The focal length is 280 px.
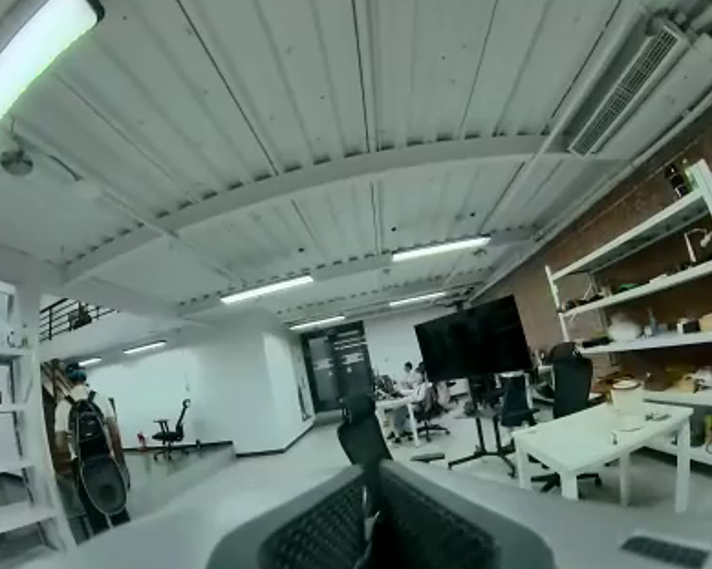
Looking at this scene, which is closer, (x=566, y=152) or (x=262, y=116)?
(x=262, y=116)

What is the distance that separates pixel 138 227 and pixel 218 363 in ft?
11.017

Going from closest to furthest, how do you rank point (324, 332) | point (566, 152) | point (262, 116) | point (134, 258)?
point (262, 116), point (566, 152), point (134, 258), point (324, 332)

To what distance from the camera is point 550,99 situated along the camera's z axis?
173.2 cm

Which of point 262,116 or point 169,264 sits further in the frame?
point 169,264

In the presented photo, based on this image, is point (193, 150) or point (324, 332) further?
point (324, 332)

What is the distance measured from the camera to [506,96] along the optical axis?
172.9 centimetres

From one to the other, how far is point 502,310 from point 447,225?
167.7cm

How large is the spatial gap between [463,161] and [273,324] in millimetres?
4462

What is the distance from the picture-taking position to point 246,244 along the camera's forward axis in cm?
321.5

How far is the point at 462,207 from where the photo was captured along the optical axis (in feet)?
10.912

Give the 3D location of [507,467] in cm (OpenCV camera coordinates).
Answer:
(161.1, 190.2, 228.3)

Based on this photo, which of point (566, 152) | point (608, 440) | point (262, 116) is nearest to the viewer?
point (608, 440)

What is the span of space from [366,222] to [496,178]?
1.552m

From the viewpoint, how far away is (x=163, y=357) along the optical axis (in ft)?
15.946

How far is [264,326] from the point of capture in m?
5.166

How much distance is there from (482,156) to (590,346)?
2.265 metres

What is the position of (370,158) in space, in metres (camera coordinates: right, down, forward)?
(0.109, -1.021, 2.182)

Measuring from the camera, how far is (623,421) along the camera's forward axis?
88.6 cm

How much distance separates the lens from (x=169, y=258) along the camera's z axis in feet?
9.901

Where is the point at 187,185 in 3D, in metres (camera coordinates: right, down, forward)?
(-1.373, -0.841, 2.094)

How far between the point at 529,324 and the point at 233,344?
227.14 inches

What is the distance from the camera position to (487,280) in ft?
17.172
